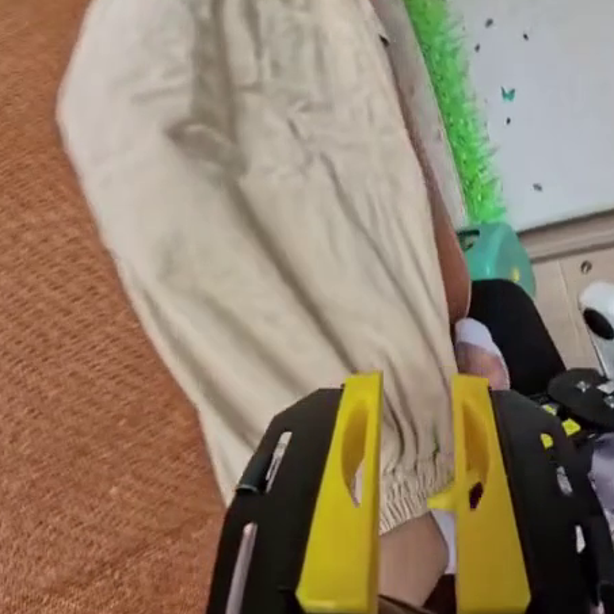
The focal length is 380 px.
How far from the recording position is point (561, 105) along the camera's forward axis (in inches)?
44.45

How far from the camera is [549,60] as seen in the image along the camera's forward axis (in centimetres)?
112.3

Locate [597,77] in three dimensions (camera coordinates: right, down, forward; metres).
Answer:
(0.955, -0.908, 1.003)

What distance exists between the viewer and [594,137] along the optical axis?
41.83 inches

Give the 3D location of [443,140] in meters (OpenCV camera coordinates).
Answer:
(0.543, -0.740, 1.520)

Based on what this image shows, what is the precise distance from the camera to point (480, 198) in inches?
57.77

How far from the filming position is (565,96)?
43.72 inches

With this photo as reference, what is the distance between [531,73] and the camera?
1.191 m

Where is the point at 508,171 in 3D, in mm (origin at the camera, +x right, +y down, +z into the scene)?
(764, -576, 1351)

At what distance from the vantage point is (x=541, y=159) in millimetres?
1238

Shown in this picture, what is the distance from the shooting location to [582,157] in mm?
1115

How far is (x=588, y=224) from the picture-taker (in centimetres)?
118.0
